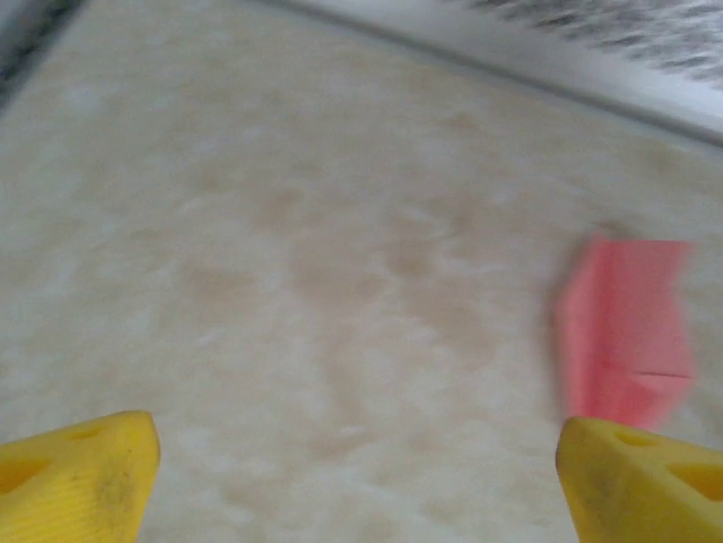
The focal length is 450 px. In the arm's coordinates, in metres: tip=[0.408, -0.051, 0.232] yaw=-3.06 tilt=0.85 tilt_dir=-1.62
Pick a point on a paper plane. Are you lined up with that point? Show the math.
Paper plane: pixel (627, 339)
Spot straight below the gripper: (310, 449)
Error right in the picture ≈ 0.240 m
Error up in the picture ≈ 0.080 m
Picture right, in the arm's axes = (cos(yaw), sin(yaw)) = (cos(-3.06), sin(-3.06)) = (-0.997, -0.082)
Picture up, in the arm's axes = (-sin(yaw), cos(yaw)) = (0.082, -0.997)
Move = error right * picture right + error up * picture up = 0.240 * (-0.997, -0.082) + 0.080 * (0.082, -0.997) = (-0.233, -0.099) m
Target = tip + move = (0.408, -0.051) + (-0.233, -0.099) = (0.175, -0.150) m
Length of the move = sqrt((-0.233)^2 + (-0.099)^2) = 0.253 m
Lined up (within 0.02 m)? 0.253 >= 0.02, so no
